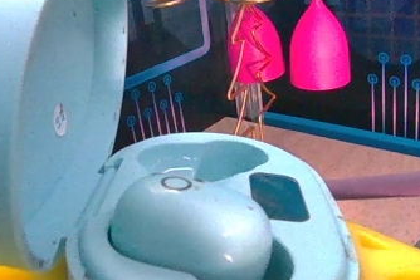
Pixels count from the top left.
Input: Give me the longest visible dimension of the seated bud at (193,234).
Output: 20 mm
Input: Please work out how wide the seated bud at (193,234) is.
Output: 11 mm
Input: What distance is the seated bud at (193,234) from the camera at?
[1] 55 mm [2] 78 mm [3] 109 mm
Output: [1] 55 mm
